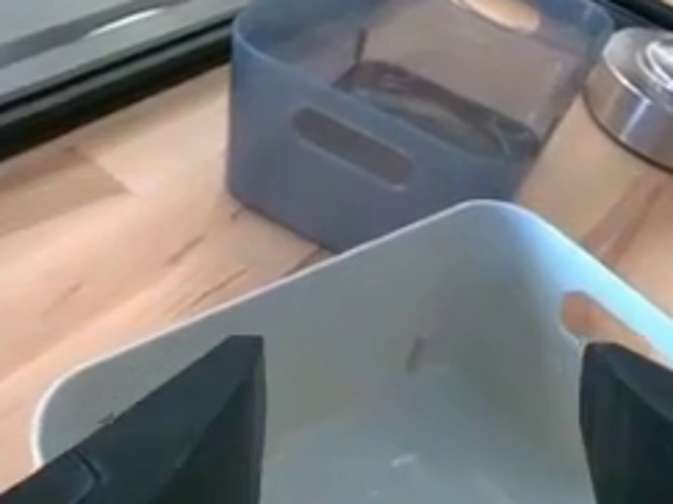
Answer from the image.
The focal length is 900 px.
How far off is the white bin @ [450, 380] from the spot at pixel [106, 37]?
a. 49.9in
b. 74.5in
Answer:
b
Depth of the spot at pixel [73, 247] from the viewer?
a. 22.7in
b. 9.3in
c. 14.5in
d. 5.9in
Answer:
c
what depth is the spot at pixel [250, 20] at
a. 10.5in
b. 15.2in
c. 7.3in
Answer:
b
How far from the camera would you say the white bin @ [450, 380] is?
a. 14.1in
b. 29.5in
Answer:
a
